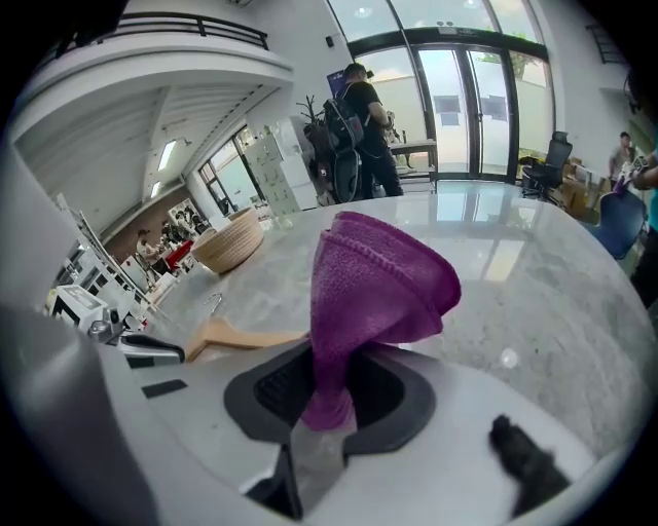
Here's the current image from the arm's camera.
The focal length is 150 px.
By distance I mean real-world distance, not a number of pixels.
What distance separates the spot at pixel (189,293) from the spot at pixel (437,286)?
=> Approximately 54.3 centimeters.
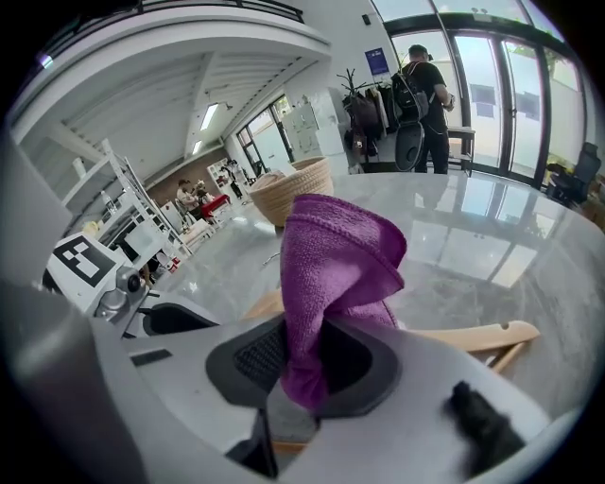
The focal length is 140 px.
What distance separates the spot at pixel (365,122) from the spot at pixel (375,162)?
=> Approximately 70.0 centimeters.
